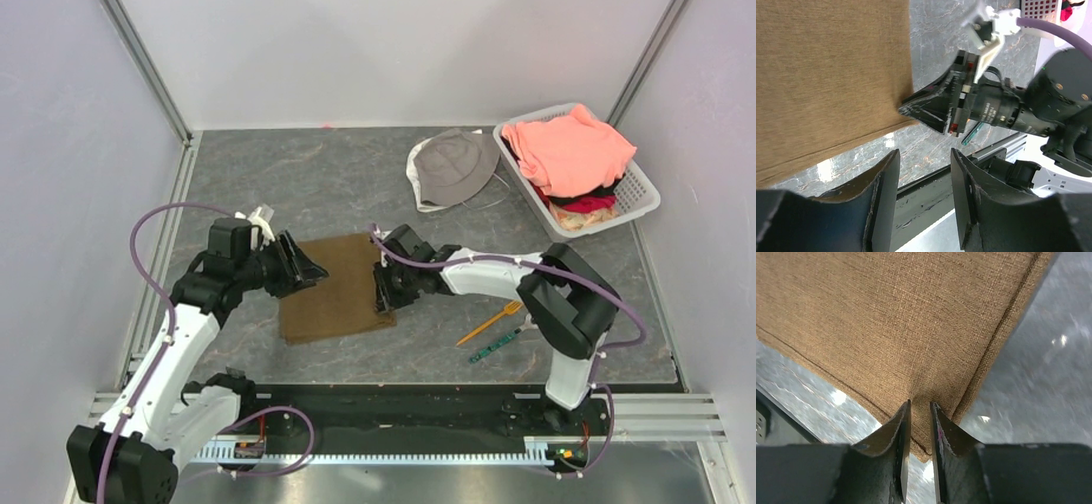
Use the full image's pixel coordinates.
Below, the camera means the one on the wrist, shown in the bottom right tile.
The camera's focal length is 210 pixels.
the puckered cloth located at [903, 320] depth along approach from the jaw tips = 0.04 metres
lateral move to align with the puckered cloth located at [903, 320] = left by 0.01 metres
